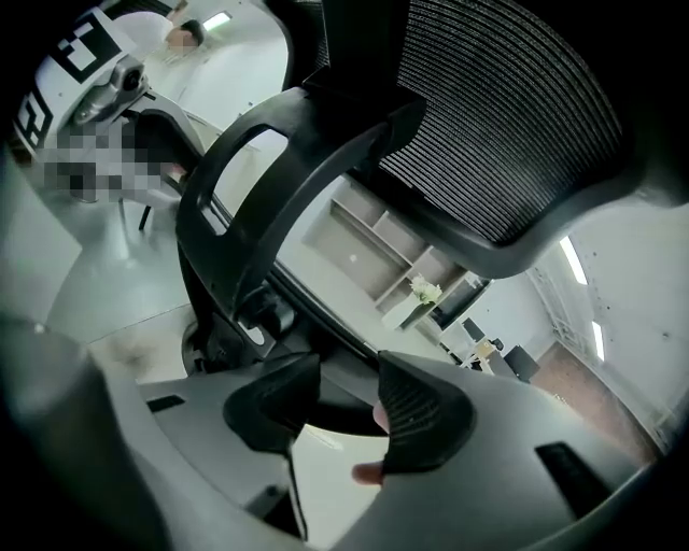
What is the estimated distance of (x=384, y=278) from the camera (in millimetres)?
1009

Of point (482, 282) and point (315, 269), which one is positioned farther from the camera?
point (482, 282)

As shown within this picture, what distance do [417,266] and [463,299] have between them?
3.65 m

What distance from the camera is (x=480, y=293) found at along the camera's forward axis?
3245 millimetres

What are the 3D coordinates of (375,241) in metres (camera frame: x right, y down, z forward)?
(0.170, -0.200, 0.984)

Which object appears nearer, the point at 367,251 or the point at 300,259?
the point at 300,259

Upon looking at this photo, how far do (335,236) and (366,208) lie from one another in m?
0.28

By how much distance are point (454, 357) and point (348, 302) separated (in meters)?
4.26

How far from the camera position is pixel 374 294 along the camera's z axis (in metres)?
1.05

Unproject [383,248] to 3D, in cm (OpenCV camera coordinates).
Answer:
(22.1, -15.9, 97.3)

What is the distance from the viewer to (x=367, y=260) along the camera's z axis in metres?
1.04

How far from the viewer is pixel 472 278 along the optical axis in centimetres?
334.3

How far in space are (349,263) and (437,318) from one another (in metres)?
3.76

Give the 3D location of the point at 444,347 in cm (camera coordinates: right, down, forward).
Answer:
(245.8, 186.8, 359.6)

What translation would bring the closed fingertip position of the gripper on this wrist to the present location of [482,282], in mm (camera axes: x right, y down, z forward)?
(3264, 153, 3157)

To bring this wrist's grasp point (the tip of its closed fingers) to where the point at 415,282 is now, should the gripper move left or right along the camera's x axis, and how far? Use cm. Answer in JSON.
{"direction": "right", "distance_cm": 36.1}

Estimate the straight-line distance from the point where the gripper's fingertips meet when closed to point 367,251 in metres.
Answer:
0.95

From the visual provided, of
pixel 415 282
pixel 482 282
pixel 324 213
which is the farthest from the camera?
pixel 482 282

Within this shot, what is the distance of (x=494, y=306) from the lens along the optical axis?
3087 mm

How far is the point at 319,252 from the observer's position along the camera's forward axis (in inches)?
43.98

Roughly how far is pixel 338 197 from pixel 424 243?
591 millimetres

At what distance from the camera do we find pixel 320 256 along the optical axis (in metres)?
1.07

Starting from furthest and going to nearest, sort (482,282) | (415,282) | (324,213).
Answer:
1. (482,282)
2. (324,213)
3. (415,282)

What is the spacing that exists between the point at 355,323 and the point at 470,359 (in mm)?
3093

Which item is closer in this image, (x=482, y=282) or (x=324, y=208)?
(x=324, y=208)

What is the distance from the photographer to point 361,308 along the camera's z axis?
869 mm
